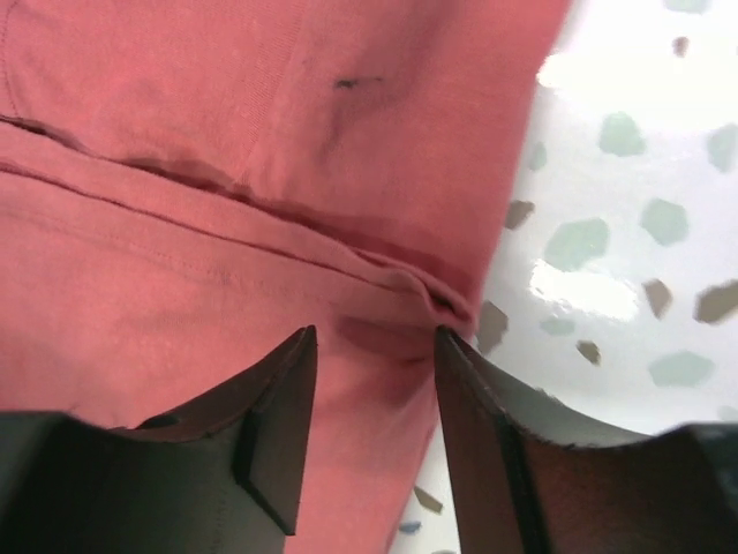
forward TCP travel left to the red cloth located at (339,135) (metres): 0.045
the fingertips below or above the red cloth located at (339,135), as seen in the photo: below
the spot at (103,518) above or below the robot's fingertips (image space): below
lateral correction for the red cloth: left
